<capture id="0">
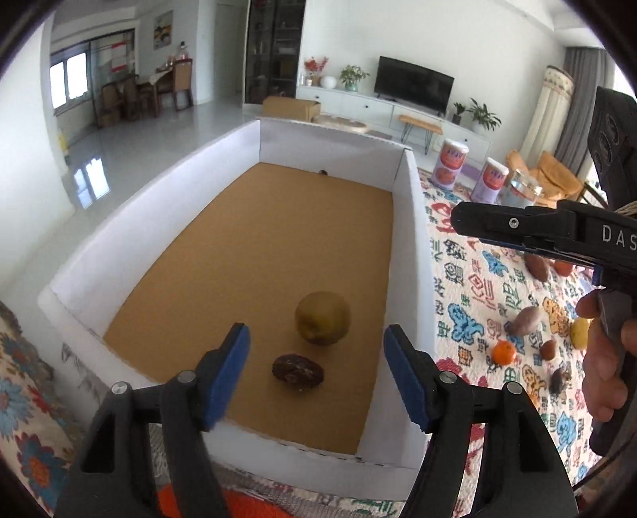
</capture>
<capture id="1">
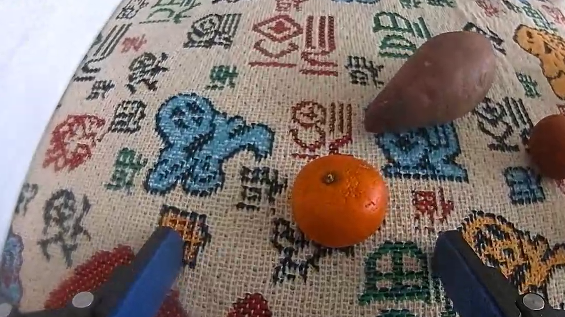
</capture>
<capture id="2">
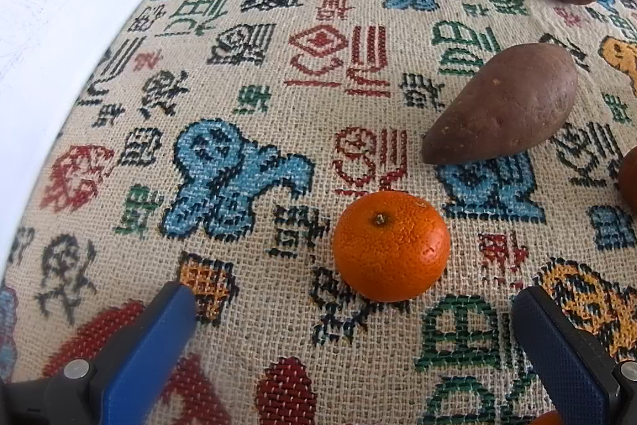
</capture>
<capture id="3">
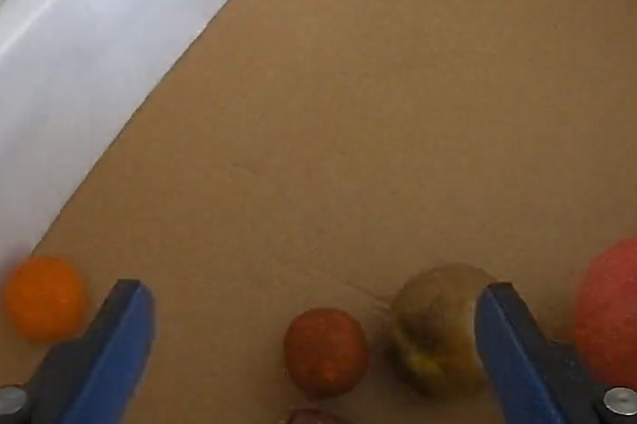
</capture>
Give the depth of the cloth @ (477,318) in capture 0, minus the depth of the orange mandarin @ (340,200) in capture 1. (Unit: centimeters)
17.3

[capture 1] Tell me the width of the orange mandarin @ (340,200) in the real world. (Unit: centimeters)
3.3

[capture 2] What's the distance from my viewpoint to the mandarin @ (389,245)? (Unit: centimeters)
9.9

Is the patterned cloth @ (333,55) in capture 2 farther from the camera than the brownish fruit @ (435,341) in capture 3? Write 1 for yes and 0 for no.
1

